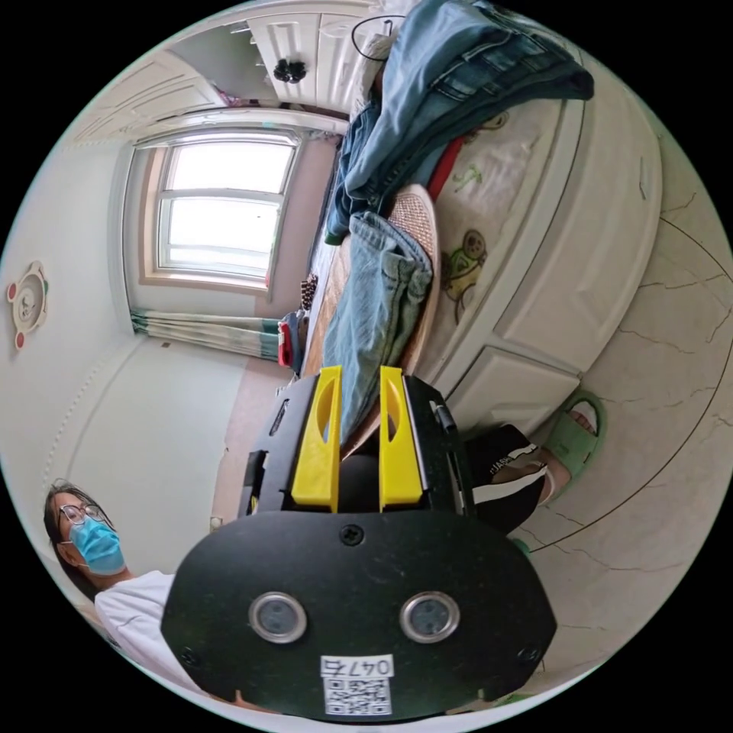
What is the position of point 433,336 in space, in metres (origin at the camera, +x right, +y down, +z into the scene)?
(0.071, -0.043, 0.233)

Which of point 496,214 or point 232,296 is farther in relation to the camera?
point 232,296

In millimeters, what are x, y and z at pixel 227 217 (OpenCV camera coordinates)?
(-2135, -2358, 2314)

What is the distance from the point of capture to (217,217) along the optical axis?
2.263 metres

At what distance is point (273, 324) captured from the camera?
2.947 metres

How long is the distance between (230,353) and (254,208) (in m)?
2.288

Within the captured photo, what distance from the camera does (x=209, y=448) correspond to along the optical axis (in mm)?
2079

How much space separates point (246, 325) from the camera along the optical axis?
9.455ft

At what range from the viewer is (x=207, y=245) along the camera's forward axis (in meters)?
2.493

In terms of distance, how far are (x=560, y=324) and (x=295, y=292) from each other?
127.96 inches

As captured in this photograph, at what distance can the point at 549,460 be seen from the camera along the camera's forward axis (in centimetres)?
49.0

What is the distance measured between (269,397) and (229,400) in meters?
0.582

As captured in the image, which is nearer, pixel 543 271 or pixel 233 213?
pixel 543 271

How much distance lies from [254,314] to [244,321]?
0.251m

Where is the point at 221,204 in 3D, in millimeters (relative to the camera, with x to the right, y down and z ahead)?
(-2205, -2526, 2130)

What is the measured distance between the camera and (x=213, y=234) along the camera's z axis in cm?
240.7

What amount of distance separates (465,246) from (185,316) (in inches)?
154.65

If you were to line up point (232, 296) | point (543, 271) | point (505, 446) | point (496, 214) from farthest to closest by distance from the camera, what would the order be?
1. point (232, 296)
2. point (505, 446)
3. point (543, 271)
4. point (496, 214)

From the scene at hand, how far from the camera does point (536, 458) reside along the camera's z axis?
527mm

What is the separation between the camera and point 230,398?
2626 millimetres

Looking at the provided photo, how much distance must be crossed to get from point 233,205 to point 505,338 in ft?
12.490

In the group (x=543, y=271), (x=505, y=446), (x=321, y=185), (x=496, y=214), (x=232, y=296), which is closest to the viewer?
(x=496, y=214)
